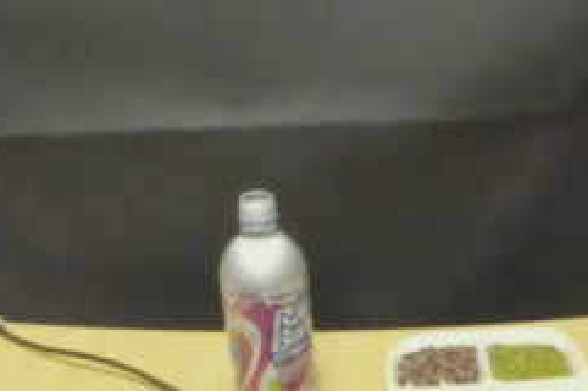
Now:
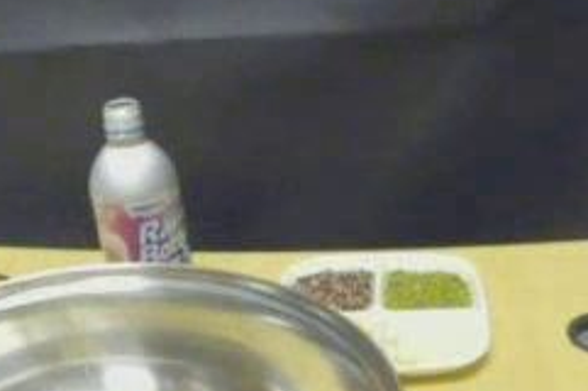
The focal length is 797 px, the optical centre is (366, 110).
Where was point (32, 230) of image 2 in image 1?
[116, 311]
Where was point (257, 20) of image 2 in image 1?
[345, 105]
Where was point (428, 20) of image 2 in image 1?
[509, 106]
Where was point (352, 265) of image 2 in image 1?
[452, 341]
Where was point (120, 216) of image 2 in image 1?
[255, 304]
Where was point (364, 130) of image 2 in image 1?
[446, 210]
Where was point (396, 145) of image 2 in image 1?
[475, 224]
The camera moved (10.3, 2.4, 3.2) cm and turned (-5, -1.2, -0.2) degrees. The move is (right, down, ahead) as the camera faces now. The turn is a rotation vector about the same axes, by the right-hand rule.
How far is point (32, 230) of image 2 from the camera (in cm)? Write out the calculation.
Match in image 1: (116, 311)
Lens distortion: too large to triangulate
Estimated depth: about 84.9 cm
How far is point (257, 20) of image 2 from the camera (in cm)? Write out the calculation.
Match in image 1: (345, 105)
Lens distortion: too large to triangulate
Estimated depth: about 77.1 cm
